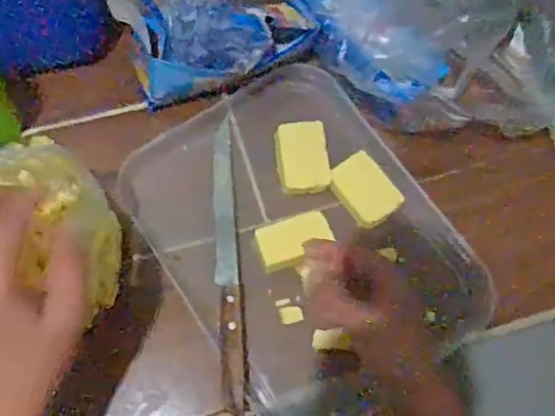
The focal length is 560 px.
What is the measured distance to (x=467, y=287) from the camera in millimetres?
503

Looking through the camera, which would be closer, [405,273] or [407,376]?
[407,376]

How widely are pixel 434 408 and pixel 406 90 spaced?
10.74 inches

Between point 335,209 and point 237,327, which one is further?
point 335,209

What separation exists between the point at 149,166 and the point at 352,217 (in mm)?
195

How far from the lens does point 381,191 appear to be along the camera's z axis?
531mm

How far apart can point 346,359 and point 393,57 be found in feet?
0.916

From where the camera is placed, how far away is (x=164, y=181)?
0.517 metres

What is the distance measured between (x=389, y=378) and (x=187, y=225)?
217 mm

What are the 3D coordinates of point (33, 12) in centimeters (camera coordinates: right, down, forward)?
(-22.0, -17.7, 50.1)

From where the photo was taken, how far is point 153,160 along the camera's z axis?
0.520 m

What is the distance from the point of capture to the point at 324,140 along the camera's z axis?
0.539m

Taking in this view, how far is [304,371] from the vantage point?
0.481 meters

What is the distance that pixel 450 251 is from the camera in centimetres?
51.9

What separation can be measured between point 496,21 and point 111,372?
0.498 m

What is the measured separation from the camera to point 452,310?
1.624 feet

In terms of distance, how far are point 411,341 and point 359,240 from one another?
0.101 metres

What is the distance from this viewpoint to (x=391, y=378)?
0.461 meters

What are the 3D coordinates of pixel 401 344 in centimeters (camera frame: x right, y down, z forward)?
(10.4, 11.5, 47.5)

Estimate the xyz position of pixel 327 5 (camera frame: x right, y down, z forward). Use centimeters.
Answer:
(4.7, -19.4, 53.8)
